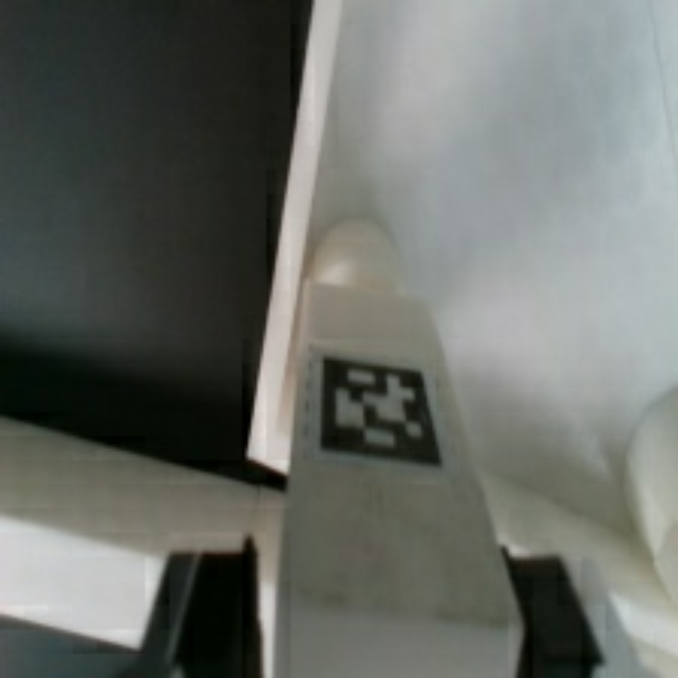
Could you estimate how far the spot at 640,615 is from the camera in centimeters? Round it.
=> Looking through the camera, the spot at 640,615 is about 15 centimeters away.
Between the spot at 640,615 and the spot at 161,171, how far is it in centimeters? Round it.
=> The actual distance between the spot at 161,171 and the spot at 640,615 is close to 17 centimeters.
Give me the depth of the spot at 149,255. Report lengths in centimeters. Round it.
=> The spot at 149,255 appears at a camera distance of 16 centimeters.
How far is the spot at 543,34 from me, looking through this camera in centimeters? Round it.
=> The distance between the lens and the spot at 543,34 is 14 centimeters.
Say the depth of the spot at 407,116. Report lengths in centimeters. Round it.
=> The z-distance from the camera to the spot at 407,116 is 14 centimeters.
Can you tell how far the spot at 404,388 is from the camera in centimeters? Round it.
=> The spot at 404,388 is at a depth of 9 centimeters.
the depth at the spot at 161,171 in centimeters? Round it.
=> The distance from the camera to the spot at 161,171 is 15 centimeters.
Depth reading at the spot at 164,276 in centimeters? Round it.
=> Judging by eye, the spot at 164,276 is 16 centimeters from the camera.
